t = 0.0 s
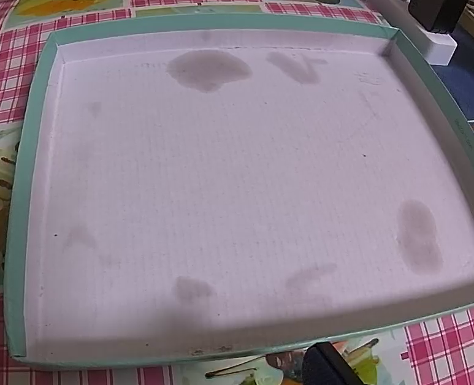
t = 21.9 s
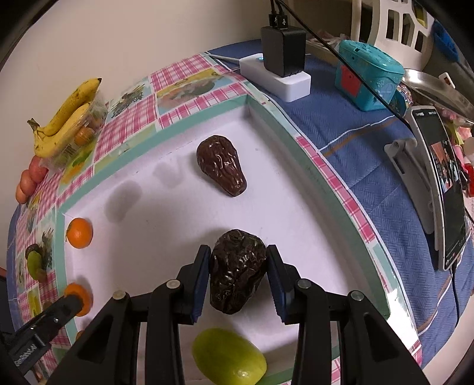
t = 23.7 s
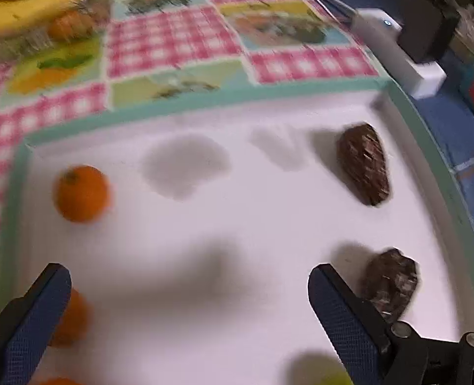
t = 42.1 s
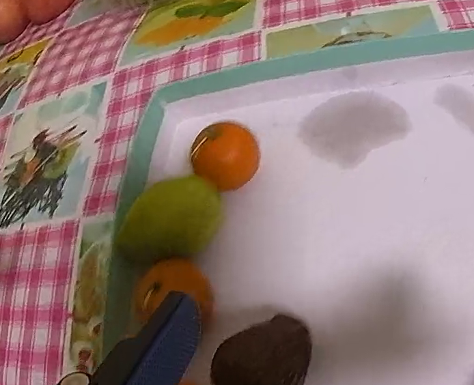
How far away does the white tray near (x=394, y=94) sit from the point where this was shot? ~0.220 m.
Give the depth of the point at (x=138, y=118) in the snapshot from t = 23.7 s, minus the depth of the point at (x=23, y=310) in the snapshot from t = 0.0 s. 0.057 m.
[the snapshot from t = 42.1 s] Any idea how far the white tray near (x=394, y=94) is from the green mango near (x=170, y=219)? ~0.140 m.
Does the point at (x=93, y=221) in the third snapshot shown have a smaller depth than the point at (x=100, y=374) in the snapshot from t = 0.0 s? No.
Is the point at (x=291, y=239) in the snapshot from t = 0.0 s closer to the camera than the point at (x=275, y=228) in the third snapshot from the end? No.
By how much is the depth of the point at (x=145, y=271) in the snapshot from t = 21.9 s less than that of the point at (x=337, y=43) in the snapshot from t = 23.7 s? 0.127 m.
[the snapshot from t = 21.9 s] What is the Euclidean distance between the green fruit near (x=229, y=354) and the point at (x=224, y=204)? ~0.115 m.
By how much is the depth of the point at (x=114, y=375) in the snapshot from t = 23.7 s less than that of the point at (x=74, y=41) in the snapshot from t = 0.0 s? 0.115 m.
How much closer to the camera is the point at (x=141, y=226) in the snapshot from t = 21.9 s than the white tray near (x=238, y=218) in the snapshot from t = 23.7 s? 0.027 m.
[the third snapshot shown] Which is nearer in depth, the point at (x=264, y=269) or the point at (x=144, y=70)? The point at (x=264, y=269).
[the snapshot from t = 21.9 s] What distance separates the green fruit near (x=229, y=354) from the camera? ~0.078 m.
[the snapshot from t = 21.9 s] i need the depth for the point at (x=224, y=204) ~0.153 m.
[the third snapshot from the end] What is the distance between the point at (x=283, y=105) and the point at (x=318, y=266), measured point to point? ~0.186 m.
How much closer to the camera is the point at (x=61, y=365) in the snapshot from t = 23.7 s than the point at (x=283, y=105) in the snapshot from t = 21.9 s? 0.062 m.
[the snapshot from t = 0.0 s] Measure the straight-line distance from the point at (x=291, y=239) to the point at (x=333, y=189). ~0.046 m.
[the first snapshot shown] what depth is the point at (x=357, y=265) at ~0.199 m.
